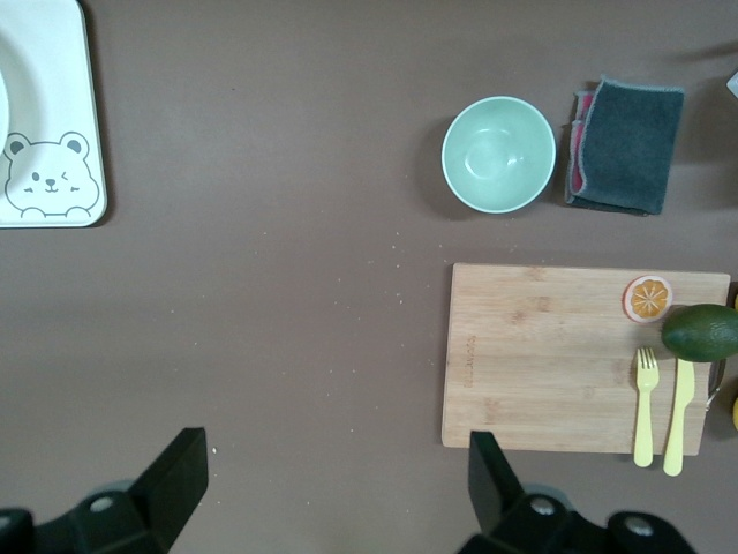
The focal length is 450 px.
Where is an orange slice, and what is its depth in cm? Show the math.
Location: (649, 297)
Edges: (623, 298), (672, 298)
Span in pixels = 672 − 623 = 49 px
Actual span ≈ 6.0 cm
Depth = focal length × actual span ÷ span in pixels = 450 × 6.0 ÷ 49 = 55.1 cm
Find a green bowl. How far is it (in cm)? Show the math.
Location: (498, 155)
Edges: (498, 97), (498, 212)
Span in pixels = 212 − 97 = 115 px
Actual span ≈ 12.1 cm
Depth = focal length × actual span ÷ span in pixels = 450 × 12.1 ÷ 115 = 47.3 cm
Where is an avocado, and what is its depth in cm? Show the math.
Location: (700, 331)
Edges: (699, 304), (699, 361)
Span in pixels = 361 − 304 = 57 px
Actual span ≈ 6.5 cm
Depth = focal length × actual span ÷ span in pixels = 450 × 6.5 ÷ 57 = 51.3 cm
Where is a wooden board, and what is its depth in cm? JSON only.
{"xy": [544, 341], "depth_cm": 54.7}
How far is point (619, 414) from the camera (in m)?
0.563
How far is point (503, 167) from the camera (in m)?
0.513
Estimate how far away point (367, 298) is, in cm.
55.7
